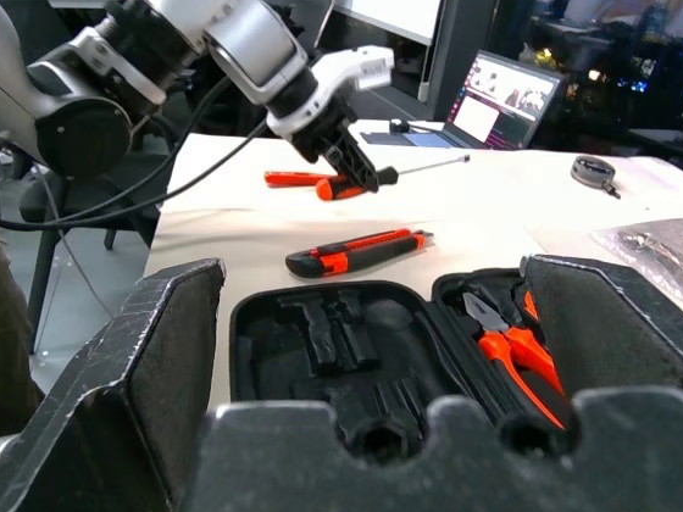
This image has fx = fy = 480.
How far is the point at (532,398) from where the picture was taken, in millimeters? Number only.
277
Checking: how far is the point at (375,266) from my camera right now, in millimeters? Number only.
426
Can you tell how far the point at (284,74) is from the camera, in millimeters? Number only.
340
distance camera the point at (465,394)
Answer in millimeters. Number only.
278
Where along the depth axis is the point at (615,334), counting from the camera, in millimeters? Number only.
70
At what distance from the camera does the point at (534,270) appear, in millimeters? Number only.
97
